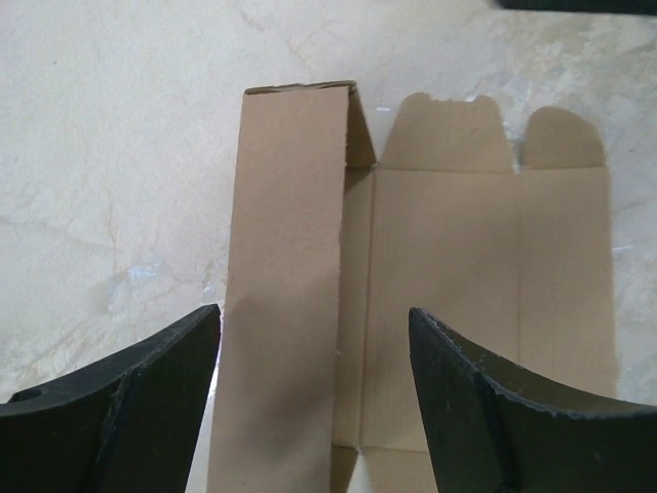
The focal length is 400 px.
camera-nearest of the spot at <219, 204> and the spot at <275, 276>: the spot at <275, 276>
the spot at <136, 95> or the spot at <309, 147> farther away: the spot at <136, 95>
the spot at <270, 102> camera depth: 17cm
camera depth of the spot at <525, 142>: 25cm
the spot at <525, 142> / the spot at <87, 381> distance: 26cm
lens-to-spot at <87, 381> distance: 8cm
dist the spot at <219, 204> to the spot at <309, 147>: 12cm
